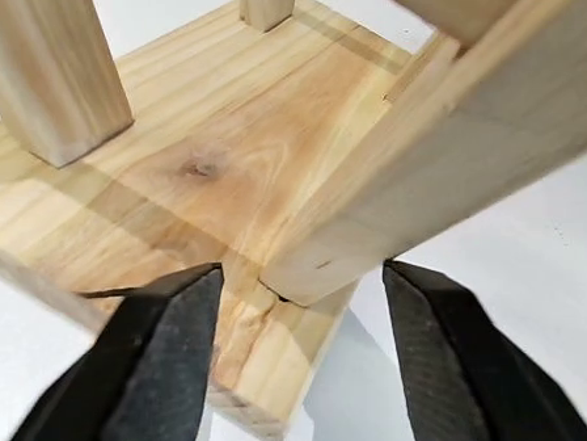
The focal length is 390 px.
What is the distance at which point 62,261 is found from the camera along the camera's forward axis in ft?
0.420

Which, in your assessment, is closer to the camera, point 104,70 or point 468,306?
point 468,306

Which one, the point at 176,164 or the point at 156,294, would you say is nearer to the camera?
the point at 156,294

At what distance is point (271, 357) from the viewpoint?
121mm

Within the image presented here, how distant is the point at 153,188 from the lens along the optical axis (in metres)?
0.156

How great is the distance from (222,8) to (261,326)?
0.720ft

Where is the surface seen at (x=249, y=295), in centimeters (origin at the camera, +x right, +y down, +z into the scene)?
(-1.5, 2.6, 13.4)

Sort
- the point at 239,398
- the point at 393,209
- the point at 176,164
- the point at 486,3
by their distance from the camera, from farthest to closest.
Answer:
the point at 176,164 > the point at 239,398 > the point at 393,209 > the point at 486,3

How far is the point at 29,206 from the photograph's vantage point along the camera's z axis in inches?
5.48

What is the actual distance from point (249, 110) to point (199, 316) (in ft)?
0.439

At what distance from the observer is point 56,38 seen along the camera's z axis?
0.131 metres

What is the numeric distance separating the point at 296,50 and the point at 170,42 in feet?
0.237

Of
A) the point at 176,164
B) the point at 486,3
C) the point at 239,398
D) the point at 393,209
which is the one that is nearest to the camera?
the point at 486,3

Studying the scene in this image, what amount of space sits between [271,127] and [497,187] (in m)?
0.145

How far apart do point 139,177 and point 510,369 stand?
141 mm

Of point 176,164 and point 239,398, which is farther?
point 176,164

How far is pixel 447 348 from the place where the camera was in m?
0.064

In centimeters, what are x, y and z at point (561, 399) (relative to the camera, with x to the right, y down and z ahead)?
(4.1, 2.7, 5.6)

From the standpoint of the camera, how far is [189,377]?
0.081m

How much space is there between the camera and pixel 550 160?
5.8 cm

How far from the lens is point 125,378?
2.41 inches

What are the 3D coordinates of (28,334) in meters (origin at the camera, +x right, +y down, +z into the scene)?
(-0.083, 0.036, 0.129)

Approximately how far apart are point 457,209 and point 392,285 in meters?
0.030
